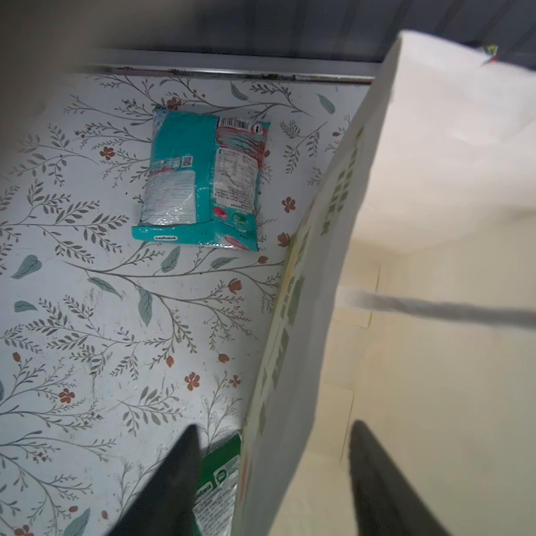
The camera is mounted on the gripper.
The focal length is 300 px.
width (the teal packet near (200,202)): 4.5 inches
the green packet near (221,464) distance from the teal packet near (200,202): 9.7 inches
